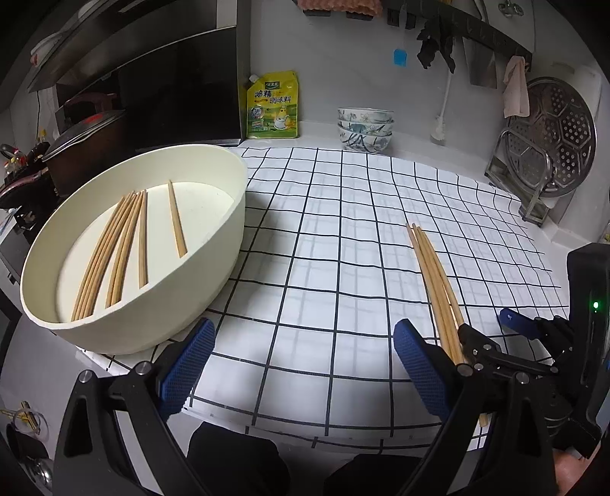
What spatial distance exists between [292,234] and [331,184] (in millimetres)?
129

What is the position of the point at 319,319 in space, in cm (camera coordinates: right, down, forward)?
(1.2, 5.3, 18.8)

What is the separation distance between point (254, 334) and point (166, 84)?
60.4 centimetres

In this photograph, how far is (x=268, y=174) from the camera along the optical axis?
362mm

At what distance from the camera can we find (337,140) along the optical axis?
20.13 inches

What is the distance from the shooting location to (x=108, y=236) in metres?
0.206

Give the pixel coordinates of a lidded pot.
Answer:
(80, 130)

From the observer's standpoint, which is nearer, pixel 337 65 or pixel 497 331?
pixel 497 331

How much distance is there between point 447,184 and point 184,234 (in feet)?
1.436

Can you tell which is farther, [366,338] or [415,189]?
[415,189]

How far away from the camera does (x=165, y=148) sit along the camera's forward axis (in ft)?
0.876

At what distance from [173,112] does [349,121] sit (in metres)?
0.432

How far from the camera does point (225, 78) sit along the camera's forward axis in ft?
1.247

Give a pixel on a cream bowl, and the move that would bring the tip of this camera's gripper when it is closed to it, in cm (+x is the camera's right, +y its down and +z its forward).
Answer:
(229, 237), offset (-5.5, -4.8, 3.4)

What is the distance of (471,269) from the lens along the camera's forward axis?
23.4 centimetres

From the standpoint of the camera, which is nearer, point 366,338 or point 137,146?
point 366,338

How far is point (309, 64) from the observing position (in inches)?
15.95

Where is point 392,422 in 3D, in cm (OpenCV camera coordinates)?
(6.2, 11.7, 12.5)

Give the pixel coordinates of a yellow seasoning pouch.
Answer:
[272,105]

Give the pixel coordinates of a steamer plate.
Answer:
(549, 141)

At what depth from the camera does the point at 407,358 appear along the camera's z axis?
0.091m
